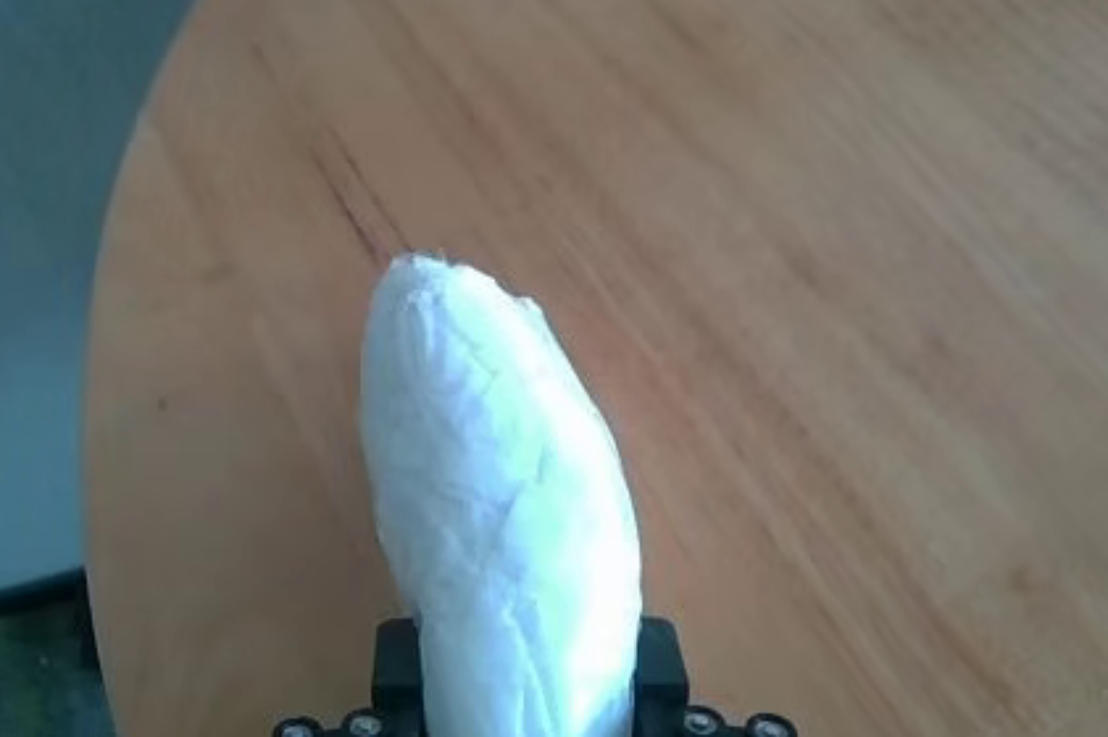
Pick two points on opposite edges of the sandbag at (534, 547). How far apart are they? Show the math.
Actual size: about 4.0 cm
Edges: (394, 573), (637, 529)
Apparent size = sqrt((637 - 394)^2 + (573 - 529)^2) = 247 px
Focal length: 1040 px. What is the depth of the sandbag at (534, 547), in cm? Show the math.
Depth = focal length * actual size / apparent size = 1040 * 4.0 / 247 = 16.8 cm
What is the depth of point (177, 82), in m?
0.293
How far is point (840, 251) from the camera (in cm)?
23.8
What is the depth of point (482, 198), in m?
0.259
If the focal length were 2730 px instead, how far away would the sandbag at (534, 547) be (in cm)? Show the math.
Depth = focal length * actual size / apparent size = 2730 * 4.0 / 247 = 44.2 cm
